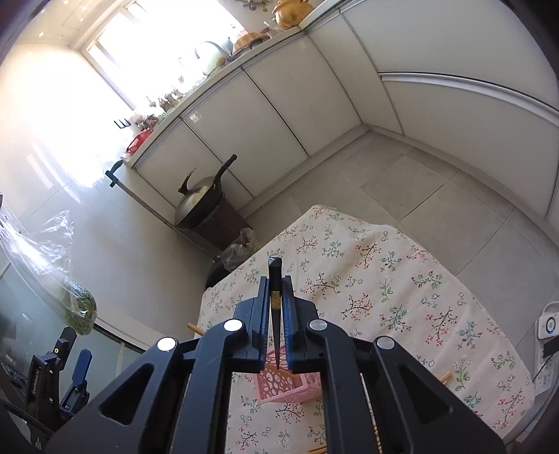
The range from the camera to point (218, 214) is 99.6 centimeters.
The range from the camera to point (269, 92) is 94.3 centimeters.
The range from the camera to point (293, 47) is 80.7 centimeters.
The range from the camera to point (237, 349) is 6.7 centimeters.
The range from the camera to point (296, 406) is 27.1 centimeters.
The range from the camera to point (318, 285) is 40.5 centimeters.
